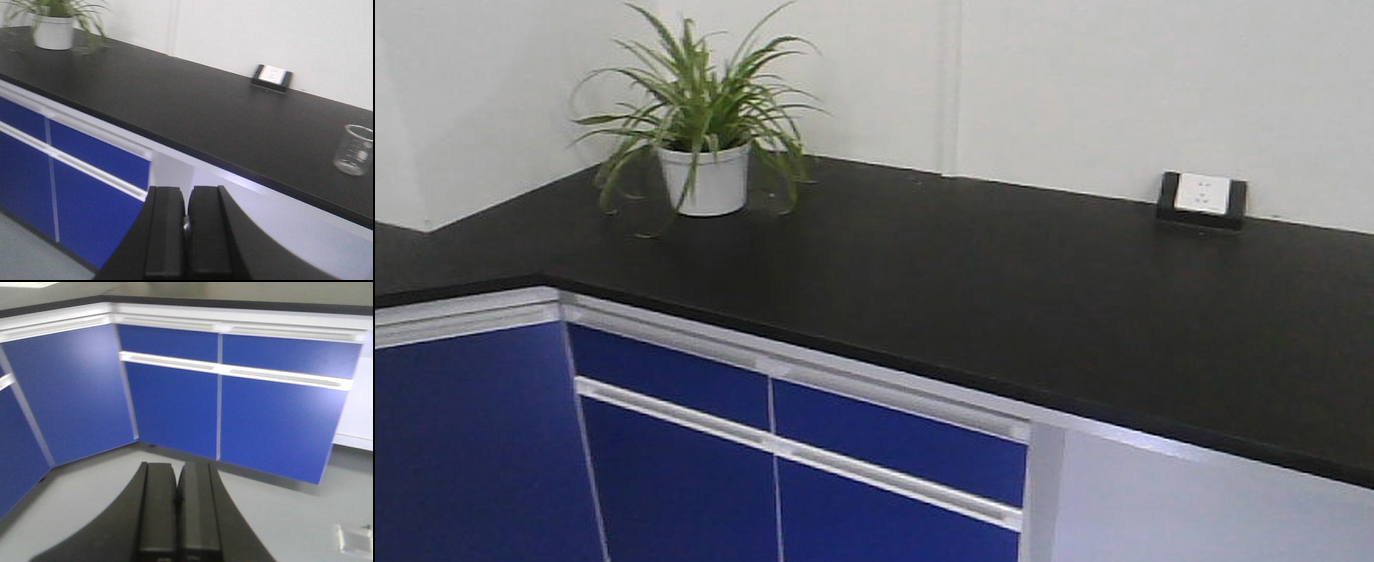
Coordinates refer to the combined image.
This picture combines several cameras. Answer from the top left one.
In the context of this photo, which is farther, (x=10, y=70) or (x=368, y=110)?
(x=368, y=110)

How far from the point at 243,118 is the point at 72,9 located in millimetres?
837

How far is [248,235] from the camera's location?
83 mm

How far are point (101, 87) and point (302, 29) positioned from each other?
774 millimetres

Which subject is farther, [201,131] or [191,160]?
[201,131]

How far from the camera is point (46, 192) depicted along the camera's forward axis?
1.060m

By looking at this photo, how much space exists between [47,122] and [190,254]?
943mm

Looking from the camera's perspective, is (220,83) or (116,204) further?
(220,83)

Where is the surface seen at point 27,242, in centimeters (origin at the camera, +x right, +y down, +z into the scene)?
(-67.6, 47.7, 122.8)

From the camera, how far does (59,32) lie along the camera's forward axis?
1156 millimetres

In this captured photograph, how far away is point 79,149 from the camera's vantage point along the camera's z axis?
0.889 metres

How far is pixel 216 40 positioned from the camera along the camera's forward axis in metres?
1.267

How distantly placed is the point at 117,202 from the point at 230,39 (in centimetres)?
81.4

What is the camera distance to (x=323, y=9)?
41.03 inches

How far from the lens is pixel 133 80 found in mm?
1010

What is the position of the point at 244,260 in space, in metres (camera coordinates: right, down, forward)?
(0.014, 0.031, 0.070)

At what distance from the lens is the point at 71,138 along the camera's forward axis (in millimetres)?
885
